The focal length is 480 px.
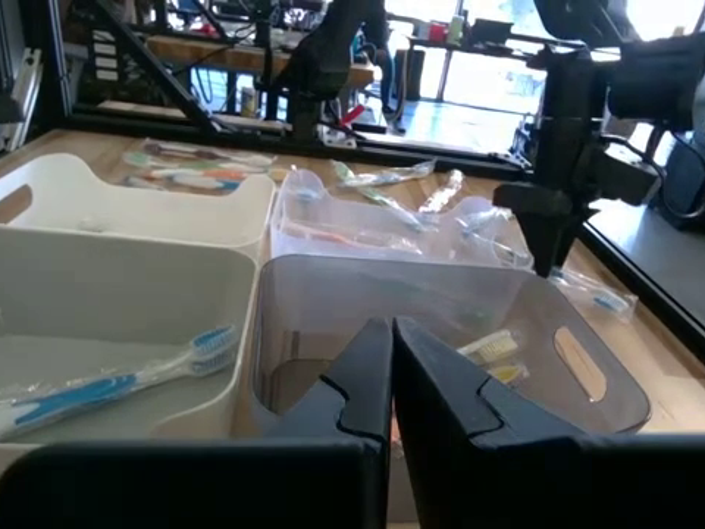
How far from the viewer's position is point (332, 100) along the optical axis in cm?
74.0

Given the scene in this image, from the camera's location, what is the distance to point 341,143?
29.40 inches

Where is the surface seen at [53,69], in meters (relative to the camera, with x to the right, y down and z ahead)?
(-0.413, -0.269, 0.655)

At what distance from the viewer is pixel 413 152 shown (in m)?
0.789

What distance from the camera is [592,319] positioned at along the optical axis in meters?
0.448

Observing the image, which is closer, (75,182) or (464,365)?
(464,365)

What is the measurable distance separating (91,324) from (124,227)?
0.138 m

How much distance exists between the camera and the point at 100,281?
0.305 meters

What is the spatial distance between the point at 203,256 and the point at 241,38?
161.3 centimetres

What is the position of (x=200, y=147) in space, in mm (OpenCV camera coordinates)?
(-221, -170, 697)

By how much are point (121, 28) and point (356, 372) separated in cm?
71.9

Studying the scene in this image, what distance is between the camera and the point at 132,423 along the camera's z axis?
26.8cm

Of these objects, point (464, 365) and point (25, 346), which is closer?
point (464, 365)

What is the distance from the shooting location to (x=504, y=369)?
0.331m

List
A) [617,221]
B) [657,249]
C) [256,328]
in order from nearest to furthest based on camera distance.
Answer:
1. [256,328]
2. [657,249]
3. [617,221]

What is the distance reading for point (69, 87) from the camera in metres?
0.687

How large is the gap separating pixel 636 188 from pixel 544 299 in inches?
6.91

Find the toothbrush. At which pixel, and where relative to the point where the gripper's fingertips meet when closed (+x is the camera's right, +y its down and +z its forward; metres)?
[594,299], offset (0.226, 0.016, 0.359)
